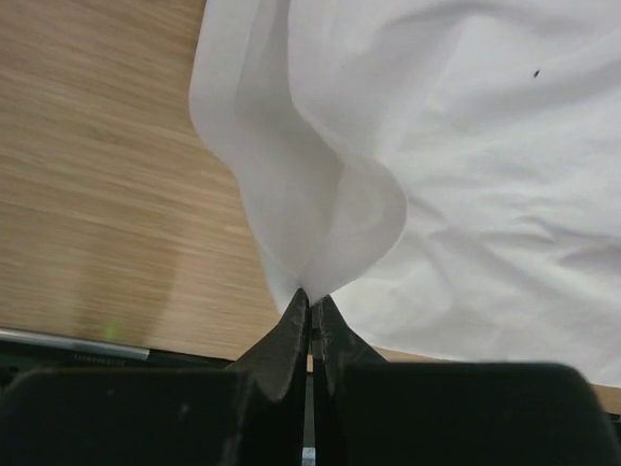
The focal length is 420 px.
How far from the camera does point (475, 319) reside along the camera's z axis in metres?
0.329

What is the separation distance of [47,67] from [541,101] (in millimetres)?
241

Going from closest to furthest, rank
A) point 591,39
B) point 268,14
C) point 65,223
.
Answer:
point 268,14, point 591,39, point 65,223

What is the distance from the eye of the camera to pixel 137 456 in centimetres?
3.0

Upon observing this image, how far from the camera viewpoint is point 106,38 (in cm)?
18.3

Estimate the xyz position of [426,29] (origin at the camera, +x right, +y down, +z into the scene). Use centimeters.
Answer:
(5.4, -9.4, 19.5)

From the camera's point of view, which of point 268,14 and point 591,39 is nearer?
point 268,14

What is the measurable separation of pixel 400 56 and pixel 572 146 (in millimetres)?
123

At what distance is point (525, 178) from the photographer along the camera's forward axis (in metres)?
0.253

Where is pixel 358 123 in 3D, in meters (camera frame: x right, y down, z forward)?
(0.025, -0.056, 0.217)

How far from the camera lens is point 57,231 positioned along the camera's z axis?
0.236 meters

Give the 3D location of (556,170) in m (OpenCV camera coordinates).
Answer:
(0.150, -0.038, 0.252)

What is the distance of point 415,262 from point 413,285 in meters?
0.022

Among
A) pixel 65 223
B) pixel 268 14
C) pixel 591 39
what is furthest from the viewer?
pixel 65 223

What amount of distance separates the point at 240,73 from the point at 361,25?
5.9 cm

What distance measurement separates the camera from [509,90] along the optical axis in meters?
0.218

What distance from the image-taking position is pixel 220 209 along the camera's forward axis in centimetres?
24.0

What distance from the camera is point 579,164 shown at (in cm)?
25.1

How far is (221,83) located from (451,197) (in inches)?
5.79

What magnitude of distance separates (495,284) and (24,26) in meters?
0.311

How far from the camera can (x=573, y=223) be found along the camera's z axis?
0.917 feet

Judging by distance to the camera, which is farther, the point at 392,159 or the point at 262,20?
the point at 392,159

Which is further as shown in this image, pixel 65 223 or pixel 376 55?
pixel 65 223
